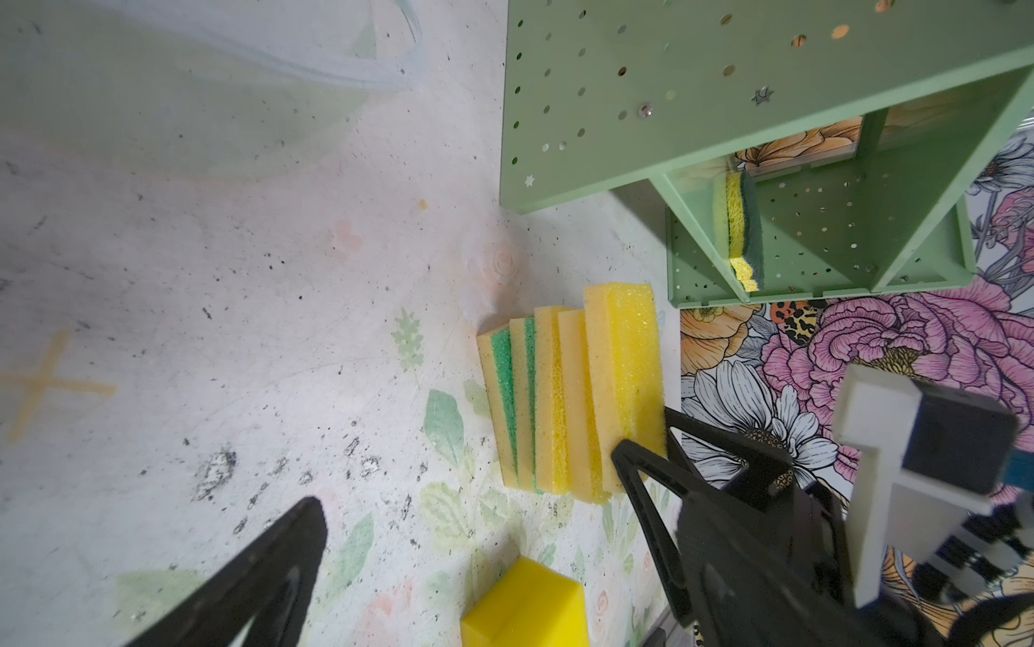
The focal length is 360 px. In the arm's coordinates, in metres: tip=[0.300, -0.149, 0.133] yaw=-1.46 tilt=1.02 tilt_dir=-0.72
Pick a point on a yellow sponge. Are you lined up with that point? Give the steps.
Yellow sponge: at (622, 335)
Spot straight below the gripper: (298, 454)
Gap right in the image ≈ 0.133 m
Gap up in the image ≈ 0.055 m
Image right, in the arm's axes = (cos(yaw), sin(yaw)) = (cos(-1.46), sin(-1.46)) = (0.111, -0.994)
Image up, in the arm's axes = (-sin(yaw), cos(yaw)) = (0.994, 0.111)
Move = gap right × image right + gap up × image up = 0.133 × (0.111, -0.994) + 0.055 × (0.994, 0.111) = (0.069, -0.126) m
Goal = tip + move = (0.300, -0.149) + (0.069, -0.126) = (0.369, -0.275) m
Length of the move = √(0.069² + (-0.126)²) = 0.144 m
Lined up (within 0.02 m)? 0.144 ≥ 0.02, so no
